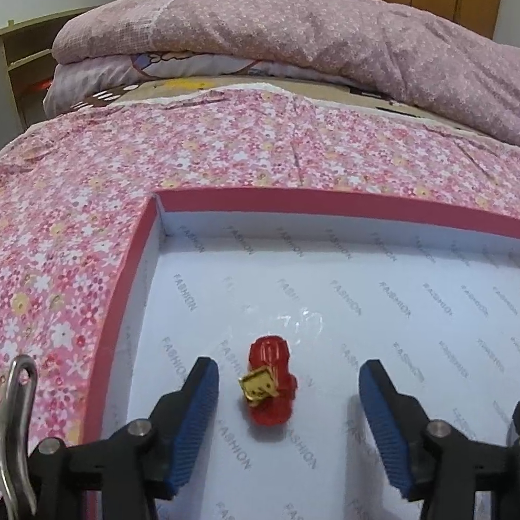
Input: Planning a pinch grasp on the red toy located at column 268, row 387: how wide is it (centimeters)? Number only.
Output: 2.0
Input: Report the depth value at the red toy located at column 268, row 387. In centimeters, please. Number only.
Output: 11.8
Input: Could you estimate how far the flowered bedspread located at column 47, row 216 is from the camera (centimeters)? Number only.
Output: 18.1
